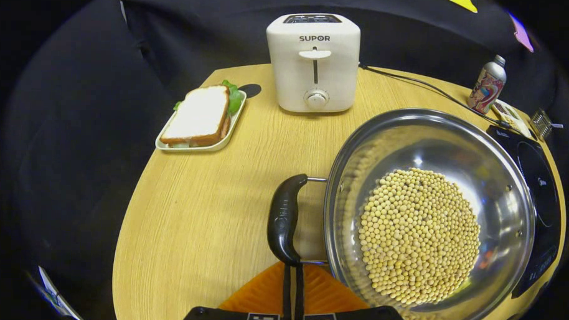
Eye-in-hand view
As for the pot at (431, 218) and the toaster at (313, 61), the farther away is the toaster.
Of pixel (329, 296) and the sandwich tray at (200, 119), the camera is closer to pixel (329, 296).
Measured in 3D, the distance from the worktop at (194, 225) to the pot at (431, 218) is 27.6 cm.
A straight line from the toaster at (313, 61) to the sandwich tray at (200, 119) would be 17.5 cm long.
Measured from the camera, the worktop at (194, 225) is 20.4 cm away.
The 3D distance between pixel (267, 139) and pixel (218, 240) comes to 16.3 cm.
